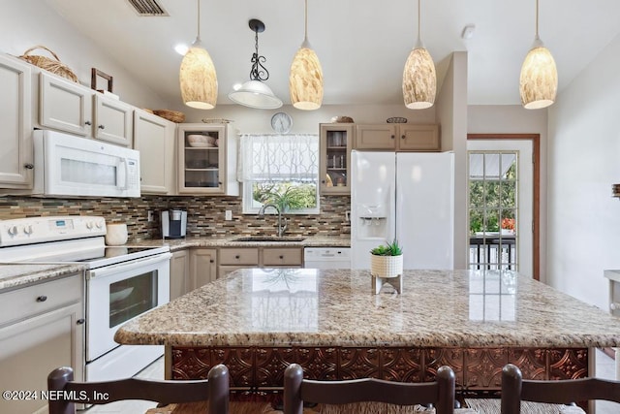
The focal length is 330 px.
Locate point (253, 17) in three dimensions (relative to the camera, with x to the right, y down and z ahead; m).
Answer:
(-0.46, -1.54, 2.72)

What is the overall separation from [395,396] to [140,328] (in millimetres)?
734

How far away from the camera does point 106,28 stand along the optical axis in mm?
2826

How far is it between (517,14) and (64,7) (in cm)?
352

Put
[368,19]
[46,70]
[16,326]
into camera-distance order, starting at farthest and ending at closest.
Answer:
[368,19]
[46,70]
[16,326]

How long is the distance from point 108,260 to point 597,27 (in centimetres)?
404

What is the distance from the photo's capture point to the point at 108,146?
2527 mm

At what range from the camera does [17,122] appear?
6.37 feet

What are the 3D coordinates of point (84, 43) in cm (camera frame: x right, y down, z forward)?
(-193, -140, 285)

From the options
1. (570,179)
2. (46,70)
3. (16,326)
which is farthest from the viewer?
(570,179)

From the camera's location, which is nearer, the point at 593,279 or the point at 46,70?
the point at 46,70

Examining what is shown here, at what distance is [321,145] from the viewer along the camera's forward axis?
3.54 metres

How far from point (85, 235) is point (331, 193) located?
7.29ft

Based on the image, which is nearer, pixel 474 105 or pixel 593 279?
pixel 593 279

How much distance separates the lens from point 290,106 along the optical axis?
3848mm

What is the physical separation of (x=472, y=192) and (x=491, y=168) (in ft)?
1.13

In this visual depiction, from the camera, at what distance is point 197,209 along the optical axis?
3.86 metres

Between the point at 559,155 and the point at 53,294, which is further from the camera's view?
the point at 559,155

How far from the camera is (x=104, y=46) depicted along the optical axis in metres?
3.00

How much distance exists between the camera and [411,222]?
293 centimetres

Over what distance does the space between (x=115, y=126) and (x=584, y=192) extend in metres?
4.17

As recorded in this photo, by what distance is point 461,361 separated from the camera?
3.51 ft

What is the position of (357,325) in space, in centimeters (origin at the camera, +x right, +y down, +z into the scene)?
(14, 35, 99)
